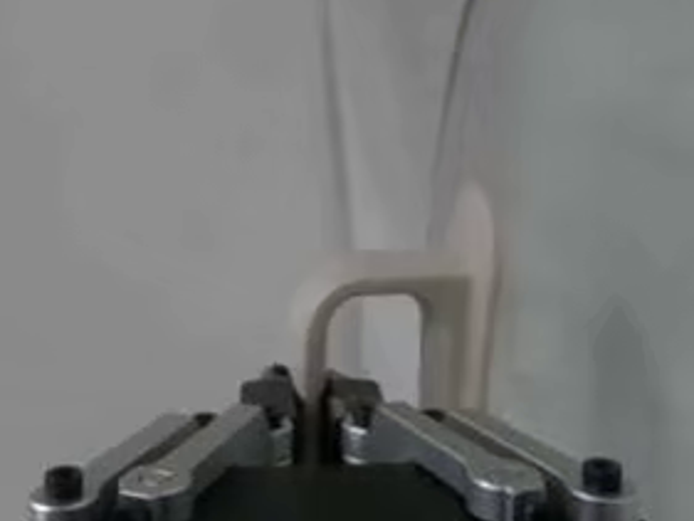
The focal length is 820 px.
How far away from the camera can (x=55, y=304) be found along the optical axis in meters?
0.60

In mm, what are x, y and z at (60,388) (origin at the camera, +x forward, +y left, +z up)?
(621, 223, -100)

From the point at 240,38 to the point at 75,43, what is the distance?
0.12 m

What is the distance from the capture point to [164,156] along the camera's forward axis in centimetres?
59.1

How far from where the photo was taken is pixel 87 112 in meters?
0.57

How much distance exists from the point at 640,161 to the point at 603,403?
0.275 ft

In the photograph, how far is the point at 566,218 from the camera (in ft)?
0.90

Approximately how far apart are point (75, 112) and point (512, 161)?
0.37 metres

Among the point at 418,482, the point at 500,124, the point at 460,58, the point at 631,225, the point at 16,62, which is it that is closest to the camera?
the point at 418,482

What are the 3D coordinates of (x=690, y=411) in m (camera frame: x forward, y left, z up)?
(0.229, -0.090, -0.039)

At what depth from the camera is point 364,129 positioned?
21.07 inches

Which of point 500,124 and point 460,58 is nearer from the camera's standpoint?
point 500,124

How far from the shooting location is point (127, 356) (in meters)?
0.62

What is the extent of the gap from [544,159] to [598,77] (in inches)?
1.76

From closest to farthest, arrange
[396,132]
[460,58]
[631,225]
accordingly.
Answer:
[631,225]
[460,58]
[396,132]

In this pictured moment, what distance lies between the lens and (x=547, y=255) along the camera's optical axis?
29.3 cm

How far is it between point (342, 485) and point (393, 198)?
12.75 inches

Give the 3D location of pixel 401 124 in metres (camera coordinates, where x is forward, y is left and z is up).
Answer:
(0.449, -0.029, 0.075)

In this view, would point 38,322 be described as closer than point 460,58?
No

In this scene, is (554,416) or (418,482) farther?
(554,416)

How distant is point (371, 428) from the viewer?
0.21 meters

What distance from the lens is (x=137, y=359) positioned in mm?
628

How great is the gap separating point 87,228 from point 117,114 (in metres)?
0.09
